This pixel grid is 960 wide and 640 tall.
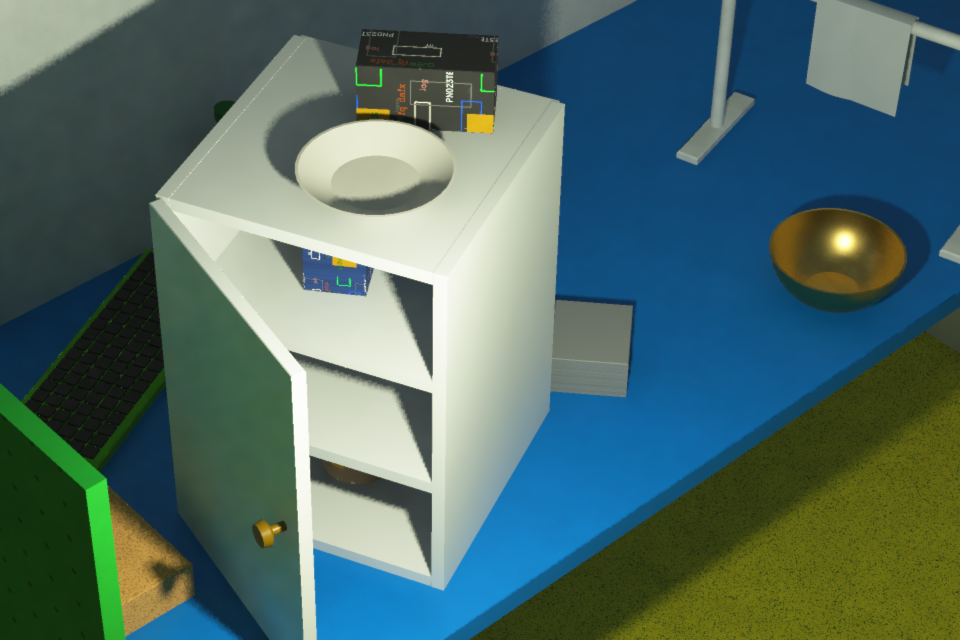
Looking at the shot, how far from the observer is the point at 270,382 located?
2.101 metres

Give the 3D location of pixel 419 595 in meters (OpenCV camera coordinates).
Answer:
(-0.062, 0.284, 2.423)

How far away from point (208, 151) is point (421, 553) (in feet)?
1.581

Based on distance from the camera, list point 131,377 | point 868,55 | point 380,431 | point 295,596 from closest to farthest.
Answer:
point 295,596
point 380,431
point 131,377
point 868,55

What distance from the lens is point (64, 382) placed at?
8.649 ft

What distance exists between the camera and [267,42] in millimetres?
2804

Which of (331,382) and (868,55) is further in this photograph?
(868,55)

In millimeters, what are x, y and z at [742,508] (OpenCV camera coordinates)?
(393, 282, 3517)

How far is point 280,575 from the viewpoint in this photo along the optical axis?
2.266 m

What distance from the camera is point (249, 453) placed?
87.49 inches

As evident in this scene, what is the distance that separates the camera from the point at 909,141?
9.971ft

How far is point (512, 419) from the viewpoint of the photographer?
2.501 meters

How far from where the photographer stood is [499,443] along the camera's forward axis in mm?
2478

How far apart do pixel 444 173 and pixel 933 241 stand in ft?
2.853

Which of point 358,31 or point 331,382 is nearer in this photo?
point 331,382

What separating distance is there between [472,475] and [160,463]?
0.373m

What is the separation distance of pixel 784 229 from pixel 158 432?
2.575 feet

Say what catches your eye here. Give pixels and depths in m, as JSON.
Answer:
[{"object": "box", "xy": [591, 348], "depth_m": 2.643}]
